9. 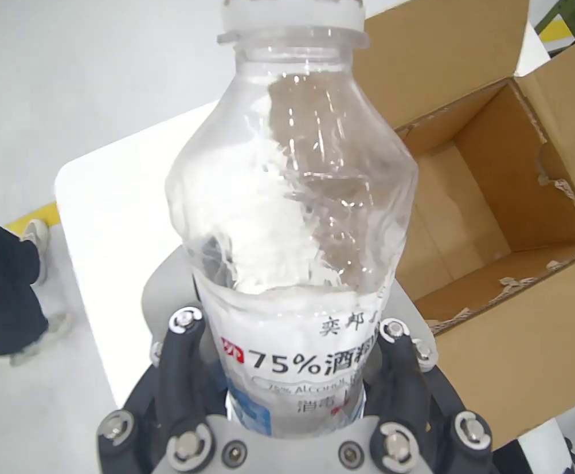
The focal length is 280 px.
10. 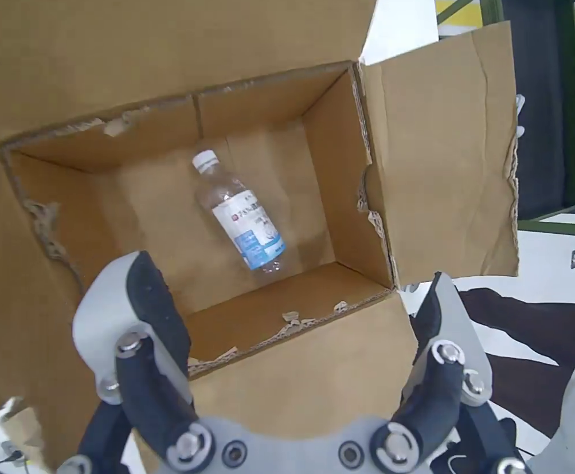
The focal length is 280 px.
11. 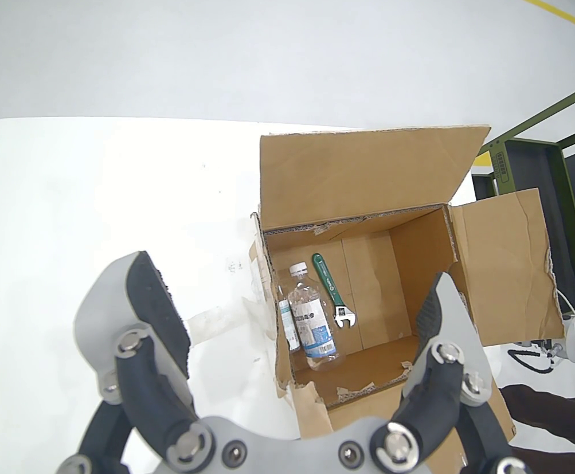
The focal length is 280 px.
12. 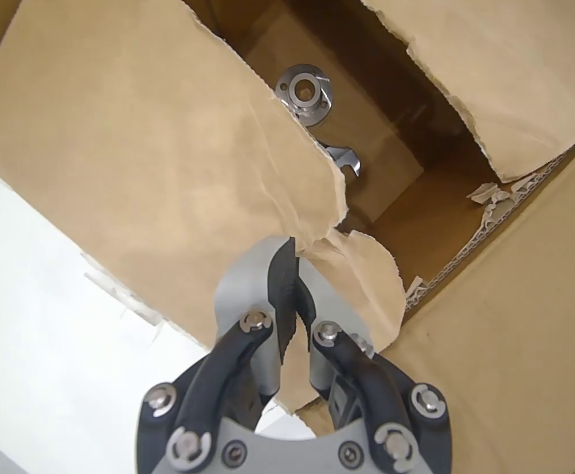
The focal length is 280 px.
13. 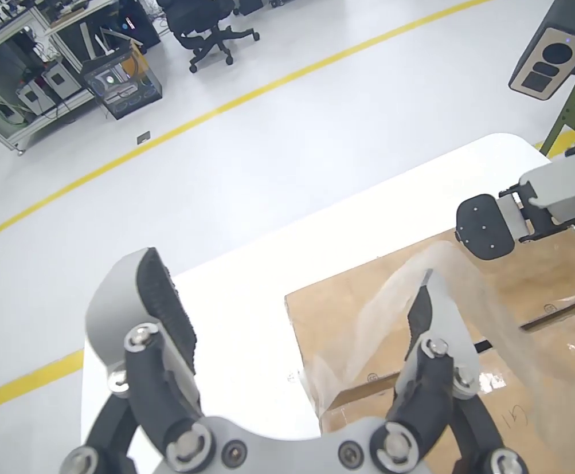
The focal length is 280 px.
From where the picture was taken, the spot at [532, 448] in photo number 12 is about 120 mm away.
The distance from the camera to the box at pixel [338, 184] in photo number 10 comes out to 358 mm.
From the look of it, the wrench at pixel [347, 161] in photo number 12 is 283 mm from the camera.
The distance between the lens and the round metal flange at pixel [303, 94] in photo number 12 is 280 mm.
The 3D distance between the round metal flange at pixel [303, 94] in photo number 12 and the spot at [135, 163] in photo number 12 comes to 202 mm.
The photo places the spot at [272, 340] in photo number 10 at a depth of 266 mm.
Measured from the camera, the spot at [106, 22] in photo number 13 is 2398 mm away.
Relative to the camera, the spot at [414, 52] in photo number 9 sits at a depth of 280 mm.
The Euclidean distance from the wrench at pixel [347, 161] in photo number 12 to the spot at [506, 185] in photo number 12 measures 153 mm.
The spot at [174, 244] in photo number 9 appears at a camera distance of 500 mm.
